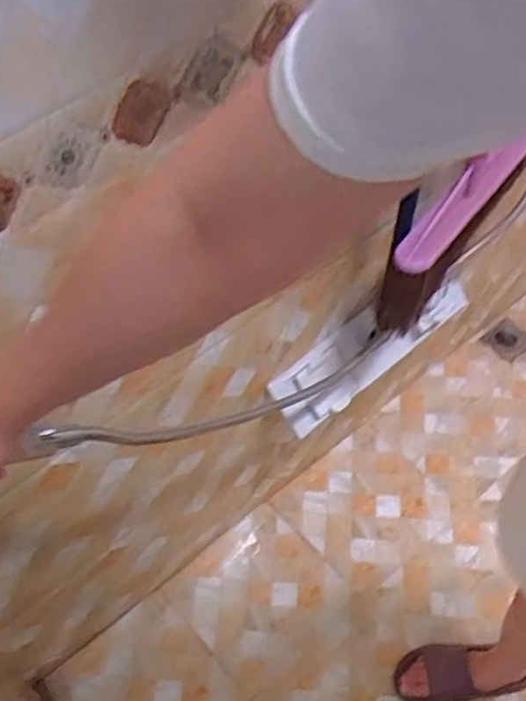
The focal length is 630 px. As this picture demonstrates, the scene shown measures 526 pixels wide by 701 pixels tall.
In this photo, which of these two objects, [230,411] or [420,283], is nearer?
[420,283]

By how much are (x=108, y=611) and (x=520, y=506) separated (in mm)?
807

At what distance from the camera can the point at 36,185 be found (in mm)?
557

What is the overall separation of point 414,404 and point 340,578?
45.5 cm

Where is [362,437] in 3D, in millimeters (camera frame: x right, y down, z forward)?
(223, 205, 1411)

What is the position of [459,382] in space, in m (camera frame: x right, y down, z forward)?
(0.455, 0.091, 1.498)

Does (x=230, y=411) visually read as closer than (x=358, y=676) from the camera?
Yes

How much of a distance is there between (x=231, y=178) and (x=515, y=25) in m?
0.136

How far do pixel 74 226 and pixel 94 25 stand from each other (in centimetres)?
14.4

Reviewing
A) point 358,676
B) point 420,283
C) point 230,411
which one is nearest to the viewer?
point 420,283

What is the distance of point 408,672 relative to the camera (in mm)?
1090

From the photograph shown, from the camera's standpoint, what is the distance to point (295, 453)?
1.299 m

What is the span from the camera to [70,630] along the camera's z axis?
107.9 cm

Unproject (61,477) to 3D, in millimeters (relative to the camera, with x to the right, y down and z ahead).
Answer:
(-255, 165, 785)

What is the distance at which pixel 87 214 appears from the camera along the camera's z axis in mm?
594

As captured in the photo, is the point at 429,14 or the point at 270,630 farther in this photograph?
the point at 270,630

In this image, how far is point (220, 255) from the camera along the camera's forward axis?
1.124 ft

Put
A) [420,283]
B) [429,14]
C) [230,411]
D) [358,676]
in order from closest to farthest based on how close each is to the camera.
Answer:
1. [429,14]
2. [420,283]
3. [230,411]
4. [358,676]

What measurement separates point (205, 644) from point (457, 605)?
50.9 centimetres

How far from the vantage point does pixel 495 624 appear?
114.7 cm

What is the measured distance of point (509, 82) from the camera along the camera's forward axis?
24.3cm

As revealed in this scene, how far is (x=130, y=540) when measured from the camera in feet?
3.344

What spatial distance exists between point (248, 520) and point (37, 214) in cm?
90.1
